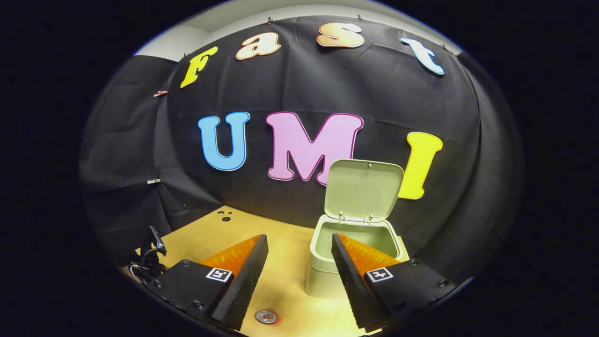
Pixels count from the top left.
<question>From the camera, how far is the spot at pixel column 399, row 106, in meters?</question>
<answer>approx. 0.373 m</answer>
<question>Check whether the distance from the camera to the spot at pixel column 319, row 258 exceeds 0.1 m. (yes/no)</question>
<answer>yes</answer>
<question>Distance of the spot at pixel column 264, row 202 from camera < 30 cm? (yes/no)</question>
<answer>no</answer>
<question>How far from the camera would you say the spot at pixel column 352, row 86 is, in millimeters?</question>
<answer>approx. 400 mm</answer>
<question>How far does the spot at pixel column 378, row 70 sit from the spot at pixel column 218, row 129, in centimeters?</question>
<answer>approx. 71.2 cm</answer>
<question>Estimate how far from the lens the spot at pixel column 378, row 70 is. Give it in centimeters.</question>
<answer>approx. 34.4 cm</answer>
